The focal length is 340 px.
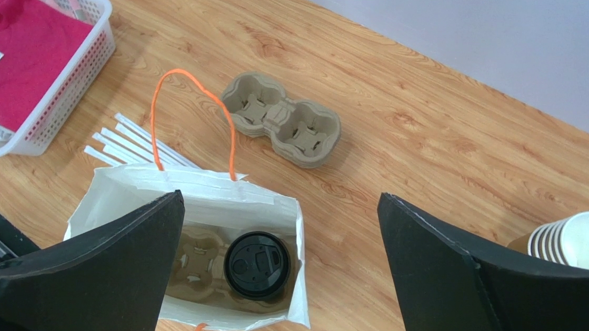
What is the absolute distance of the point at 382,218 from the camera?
0.145 metres

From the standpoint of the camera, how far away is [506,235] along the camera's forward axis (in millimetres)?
568

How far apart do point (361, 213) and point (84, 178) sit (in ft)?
1.654

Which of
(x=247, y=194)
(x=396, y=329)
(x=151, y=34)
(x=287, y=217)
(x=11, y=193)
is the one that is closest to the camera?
(x=247, y=194)

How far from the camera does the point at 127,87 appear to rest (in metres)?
0.672

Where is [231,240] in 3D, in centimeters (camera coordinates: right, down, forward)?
(-10.3, 12.2, 54.9)

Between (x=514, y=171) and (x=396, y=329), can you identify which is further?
(x=514, y=171)

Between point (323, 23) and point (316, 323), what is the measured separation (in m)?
0.579

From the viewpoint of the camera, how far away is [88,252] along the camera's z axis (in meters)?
0.080

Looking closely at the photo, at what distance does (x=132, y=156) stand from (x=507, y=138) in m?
0.688

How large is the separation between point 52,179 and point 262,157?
389mm

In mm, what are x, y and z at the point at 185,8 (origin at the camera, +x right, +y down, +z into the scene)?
(-244, -350, 739)

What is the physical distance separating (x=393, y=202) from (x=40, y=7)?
0.796m

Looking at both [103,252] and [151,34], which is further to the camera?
[151,34]

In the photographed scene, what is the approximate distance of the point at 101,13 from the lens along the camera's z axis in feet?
2.056

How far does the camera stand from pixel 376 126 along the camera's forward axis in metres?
0.637

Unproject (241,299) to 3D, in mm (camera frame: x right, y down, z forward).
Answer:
(-77, 195, 492)

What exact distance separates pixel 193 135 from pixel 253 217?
0.856 feet

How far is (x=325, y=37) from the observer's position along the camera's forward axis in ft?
2.320

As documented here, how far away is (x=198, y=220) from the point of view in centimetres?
52.0

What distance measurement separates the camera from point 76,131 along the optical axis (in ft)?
2.095

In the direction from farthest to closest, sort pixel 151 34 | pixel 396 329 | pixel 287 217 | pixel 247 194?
pixel 151 34
pixel 396 329
pixel 287 217
pixel 247 194

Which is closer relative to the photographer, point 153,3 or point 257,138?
point 257,138
